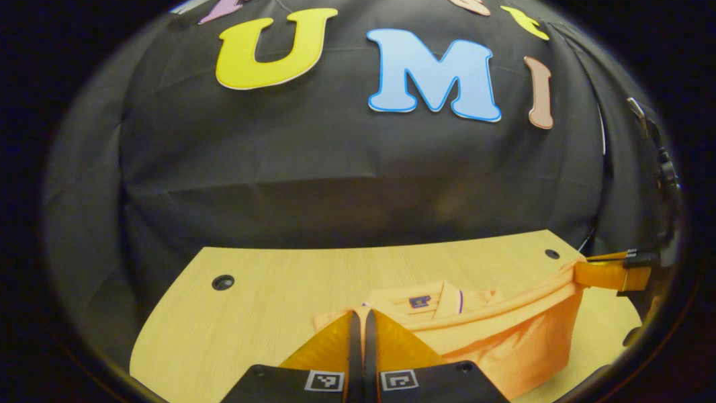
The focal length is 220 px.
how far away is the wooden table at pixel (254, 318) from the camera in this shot approximately 29.6 cm
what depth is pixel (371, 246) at approximately 56.1 cm
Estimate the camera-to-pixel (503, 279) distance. approximately 36.9 cm
